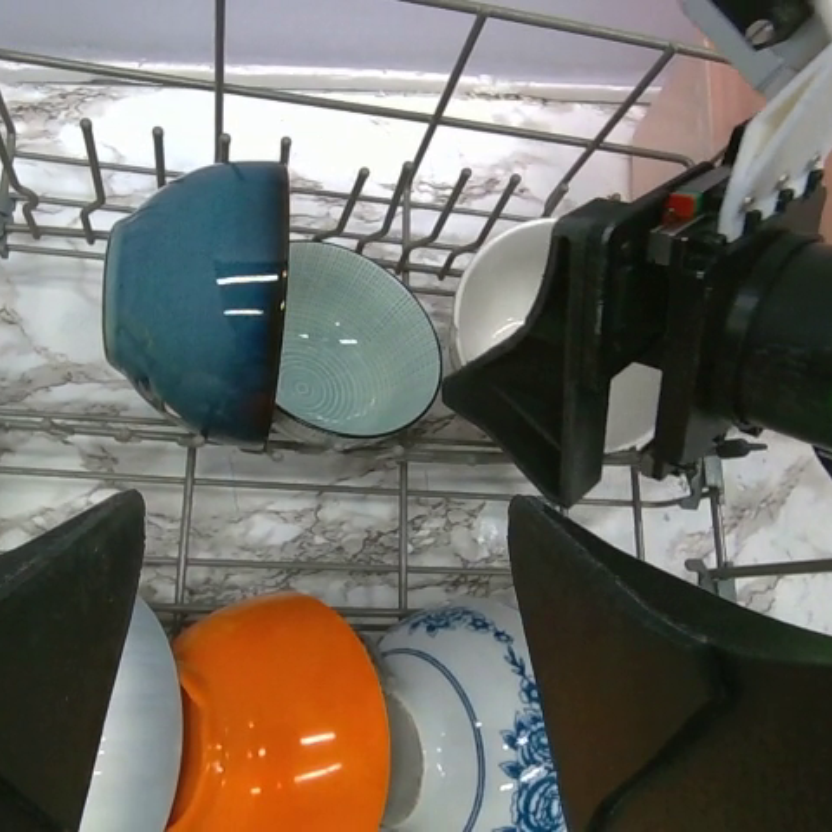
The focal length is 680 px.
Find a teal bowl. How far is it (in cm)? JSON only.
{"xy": [359, 380], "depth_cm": 36.4}
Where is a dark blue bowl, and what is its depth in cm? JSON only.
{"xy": [198, 260], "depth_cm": 24.6}
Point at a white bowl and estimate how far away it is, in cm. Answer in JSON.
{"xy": [467, 728], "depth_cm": 24.0}
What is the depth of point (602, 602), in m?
0.092
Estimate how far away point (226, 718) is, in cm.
23.1
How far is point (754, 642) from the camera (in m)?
0.070
